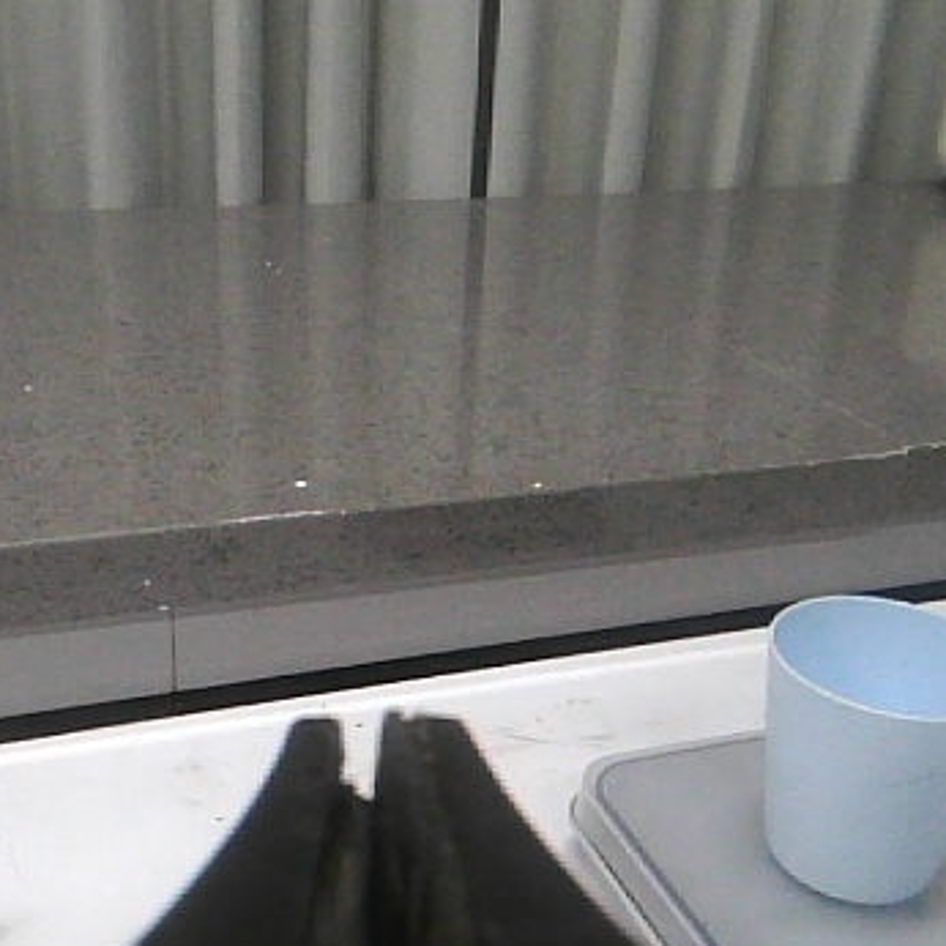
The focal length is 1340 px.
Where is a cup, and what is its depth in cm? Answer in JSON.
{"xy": [859, 780], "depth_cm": 42.3}
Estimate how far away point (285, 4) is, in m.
1.143
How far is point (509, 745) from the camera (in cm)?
59.8
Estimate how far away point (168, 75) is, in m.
1.138
